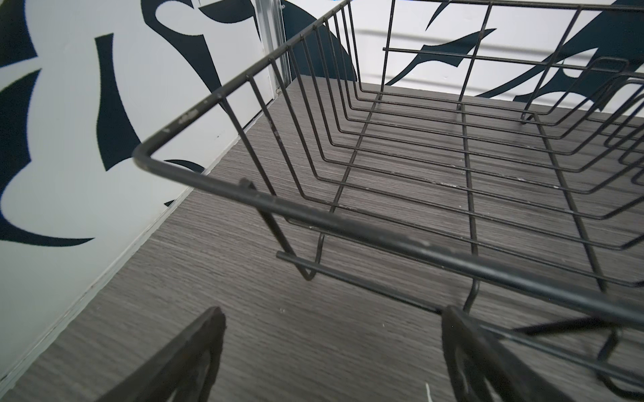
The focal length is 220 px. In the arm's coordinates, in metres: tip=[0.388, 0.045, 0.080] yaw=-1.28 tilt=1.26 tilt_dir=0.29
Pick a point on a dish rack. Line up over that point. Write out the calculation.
Dish rack: pixel (520, 141)
Spot straight below the gripper: (329, 355)
Gap right in the image ≈ 0.238 m
Gap up in the image ≈ 0.206 m
Image right, in the arm's axes = (cos(yaw), sin(yaw)) = (cos(-1.28), sin(-1.28)) = (0.287, -0.958)
Image up, in the arm's axes = (-sin(yaw), cos(yaw)) = (0.958, 0.287)
Move = gap right × image right + gap up × image up = 0.238 × (0.287, -0.958) + 0.206 × (0.958, 0.287) = (0.266, -0.169) m
Goal = tip + move = (0.388, 0.045) + (0.266, -0.169) = (0.654, -0.124) m
Length of the move = √(0.266² + (-0.169)²) = 0.315 m
Already lined up (within 0.02 m)? 0.315 ≥ 0.02, so no
